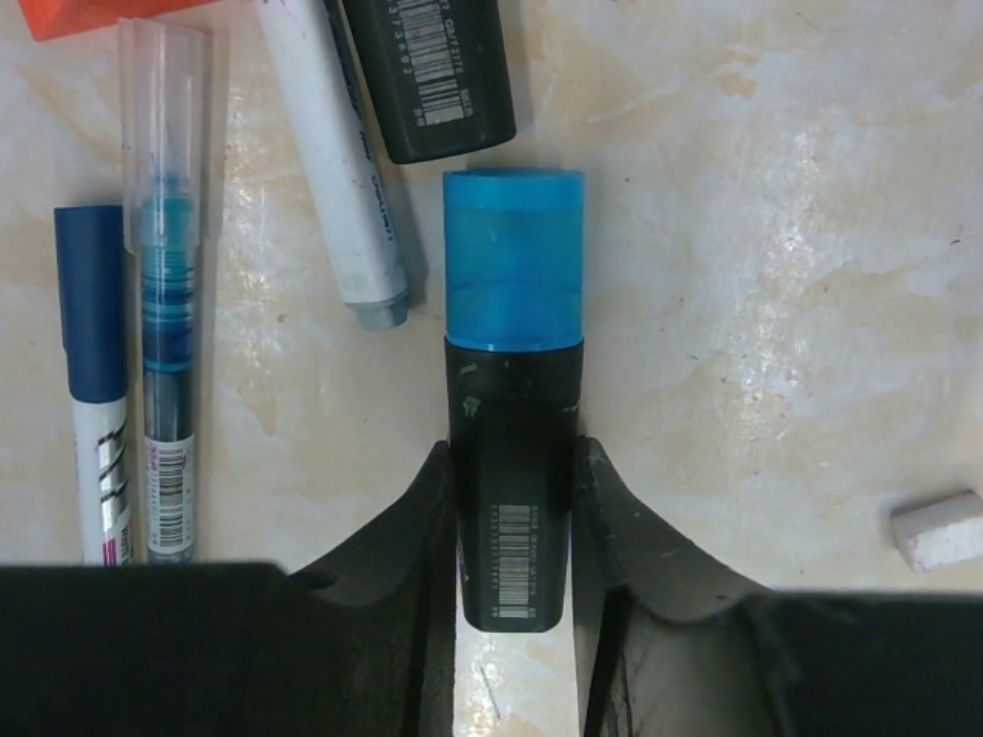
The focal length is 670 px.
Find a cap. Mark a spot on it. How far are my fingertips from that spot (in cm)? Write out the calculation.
Where the fingertips would meet: pixel (522, 455), depth ≈ 14.9 cm
Cap: pixel (88, 226), depth ≈ 12.4 cm
Ahead = object depth - fingertip depth = 12.4 - 14.9 = -2.5 cm
Right of the fingertips ≈ -8.2 cm
Down from the fingertips ≈ -4.6 cm
Straight-line distance = √(ahead² + right² + down²) = √((-2.5)² + (-8.2)² + (-4.6)²) = 9.7 cm
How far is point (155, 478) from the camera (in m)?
0.145
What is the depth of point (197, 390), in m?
0.147
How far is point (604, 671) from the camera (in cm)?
8.0
